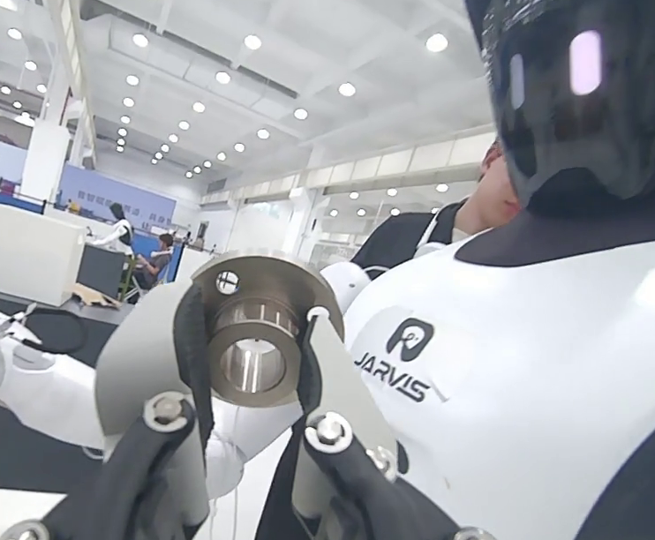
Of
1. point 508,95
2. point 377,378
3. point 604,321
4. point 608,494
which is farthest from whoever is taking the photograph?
point 508,95

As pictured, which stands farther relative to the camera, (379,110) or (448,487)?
(379,110)

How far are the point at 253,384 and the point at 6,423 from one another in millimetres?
1292

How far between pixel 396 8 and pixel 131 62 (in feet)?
14.380

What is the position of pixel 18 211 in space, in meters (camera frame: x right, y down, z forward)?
(-0.854, -0.176, 1.059)

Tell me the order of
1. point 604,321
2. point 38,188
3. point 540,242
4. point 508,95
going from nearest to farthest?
point 604,321, point 540,242, point 508,95, point 38,188

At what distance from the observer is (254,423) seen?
21.06 inches

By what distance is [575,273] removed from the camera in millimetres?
288

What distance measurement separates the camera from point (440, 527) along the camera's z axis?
0.253 ft

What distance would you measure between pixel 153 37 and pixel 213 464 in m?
7.745

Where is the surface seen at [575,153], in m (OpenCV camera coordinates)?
(0.175, -0.081, 0.340)

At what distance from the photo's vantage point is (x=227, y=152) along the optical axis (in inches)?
307.10

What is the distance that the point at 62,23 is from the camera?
18.247 ft

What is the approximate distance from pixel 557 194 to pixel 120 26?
805.0 centimetres

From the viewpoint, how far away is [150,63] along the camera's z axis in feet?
22.742

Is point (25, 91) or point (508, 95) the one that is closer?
point (508, 95)

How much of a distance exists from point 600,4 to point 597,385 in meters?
0.232

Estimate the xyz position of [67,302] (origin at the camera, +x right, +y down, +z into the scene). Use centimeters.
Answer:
(-81.9, 9.2, 121.3)

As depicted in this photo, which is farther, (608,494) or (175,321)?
(608,494)

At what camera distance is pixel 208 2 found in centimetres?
556.9

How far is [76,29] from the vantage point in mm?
6250

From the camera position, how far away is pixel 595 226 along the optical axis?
337 mm

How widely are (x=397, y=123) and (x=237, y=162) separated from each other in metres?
2.854
